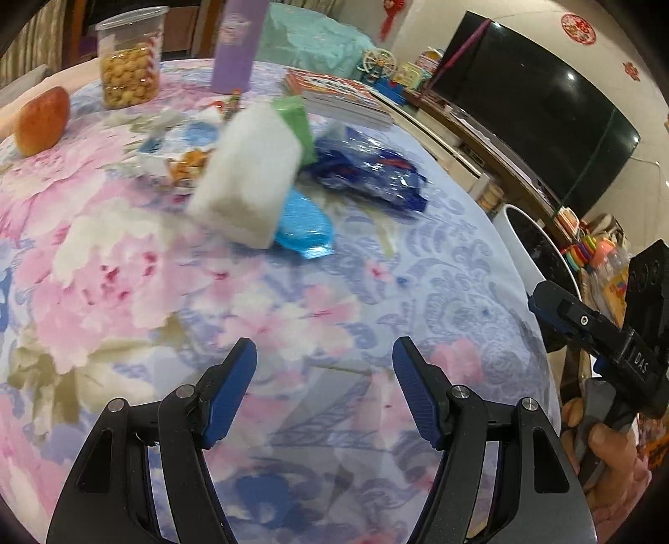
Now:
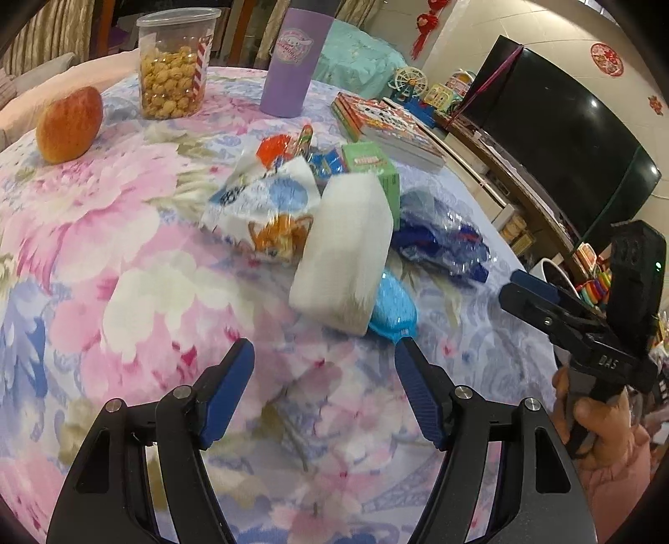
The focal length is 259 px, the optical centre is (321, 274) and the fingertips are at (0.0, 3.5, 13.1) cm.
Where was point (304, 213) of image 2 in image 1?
[212, 146]
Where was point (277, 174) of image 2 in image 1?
[192, 120]
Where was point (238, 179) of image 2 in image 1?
[164, 132]
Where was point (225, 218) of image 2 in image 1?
[149, 161]
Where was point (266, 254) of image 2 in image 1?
[184, 186]
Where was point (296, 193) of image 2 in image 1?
[208, 133]
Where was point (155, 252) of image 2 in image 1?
[99, 201]
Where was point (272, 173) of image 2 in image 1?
[188, 120]
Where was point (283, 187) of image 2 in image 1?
[197, 130]
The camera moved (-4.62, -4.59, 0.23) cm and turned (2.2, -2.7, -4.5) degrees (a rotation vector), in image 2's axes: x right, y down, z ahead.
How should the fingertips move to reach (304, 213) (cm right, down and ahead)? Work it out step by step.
Same point in image 1: (212, 146)
Lens distortion: too large to triangulate
Depth by eye ≈ 14.2 cm
Right of the camera = (x - centre x) × depth / focal length = (304 - 321) × 14.2 / 259 = -0.9 cm
Down from the camera = (y - centre y) × depth / focal length = (213 - 274) × 14.2 / 259 = -3.3 cm
Offset = (right, down, depth) - fingertips = (-0.9, -3.3, 14.2) - (0.0, 3.5, 13.1) = (-0.9, -6.8, 1.1) cm
If I closed now, would that point be between the fingertips? no
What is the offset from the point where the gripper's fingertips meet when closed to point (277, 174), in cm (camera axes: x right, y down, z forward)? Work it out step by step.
Same point in image 1: (192, 120)
Lens distortion: too large to triangulate
Depth by eye ≈ 13.9 cm
Right of the camera ≈ -2.5 cm
Down from the camera ≈ -5.7 cm
Offset = (right, down, depth) - fingertips = (-2.5, -5.7, 13.9) - (0.0, 3.5, 13.1) = (-2.5, -9.2, 0.8) cm
If I closed now, would that point be between the fingertips? no
